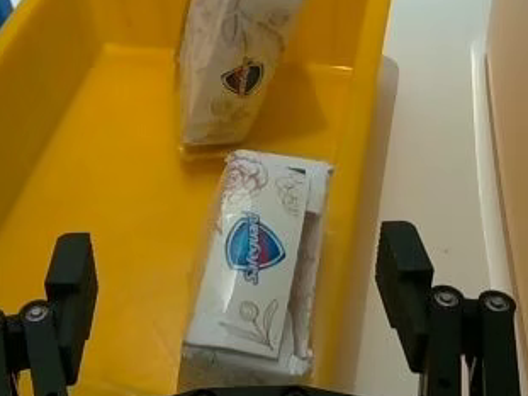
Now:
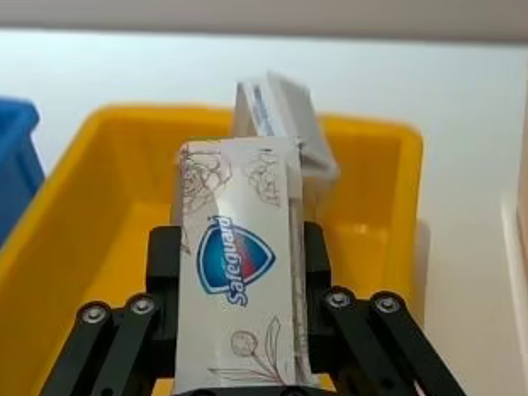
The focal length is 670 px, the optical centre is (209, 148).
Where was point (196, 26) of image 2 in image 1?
out of view
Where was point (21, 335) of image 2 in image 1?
out of view
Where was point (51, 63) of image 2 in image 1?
out of view
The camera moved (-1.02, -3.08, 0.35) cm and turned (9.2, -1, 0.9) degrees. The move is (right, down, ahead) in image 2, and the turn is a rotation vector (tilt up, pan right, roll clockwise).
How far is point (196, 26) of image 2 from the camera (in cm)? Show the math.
Same point in image 1: out of view, so can't triangulate
Depth: about 56.5 cm
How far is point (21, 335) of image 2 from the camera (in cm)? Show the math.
Same point in image 1: out of view, so can't triangulate
Depth: about 30.9 cm
